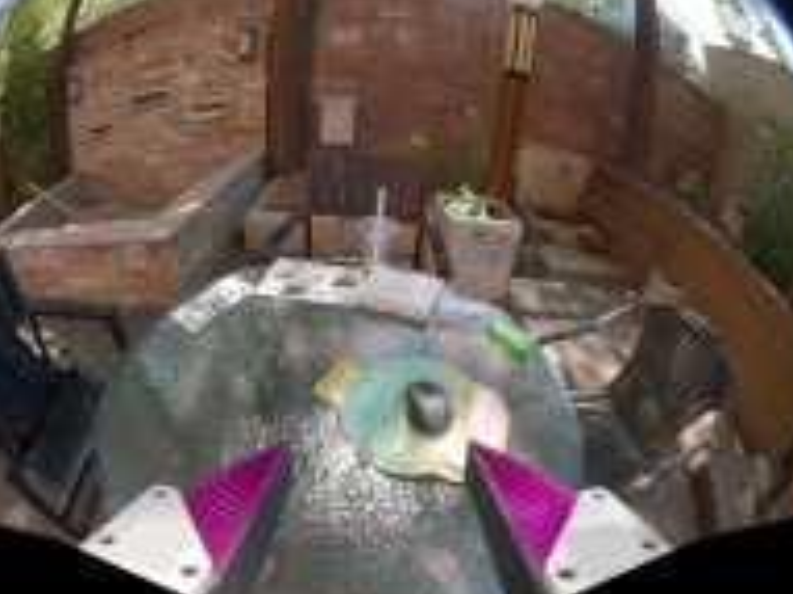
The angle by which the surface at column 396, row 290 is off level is 3°.
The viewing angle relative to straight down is 56°.
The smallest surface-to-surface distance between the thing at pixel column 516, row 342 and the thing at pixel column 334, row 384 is 260 millimetres.
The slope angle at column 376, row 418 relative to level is 0°.
